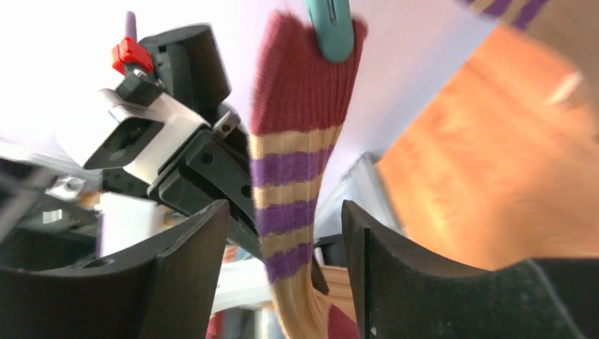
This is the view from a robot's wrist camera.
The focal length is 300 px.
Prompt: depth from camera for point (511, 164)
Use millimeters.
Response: 391 millimeters.

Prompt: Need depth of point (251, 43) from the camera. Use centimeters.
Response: 54 centimeters.

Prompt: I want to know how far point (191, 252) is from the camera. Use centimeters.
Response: 10 centimeters.

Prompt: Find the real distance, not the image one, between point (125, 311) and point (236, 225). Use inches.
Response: 5 inches.

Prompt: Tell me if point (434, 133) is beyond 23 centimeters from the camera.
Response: Yes.

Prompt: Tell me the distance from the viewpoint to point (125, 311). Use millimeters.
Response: 61 millimeters.

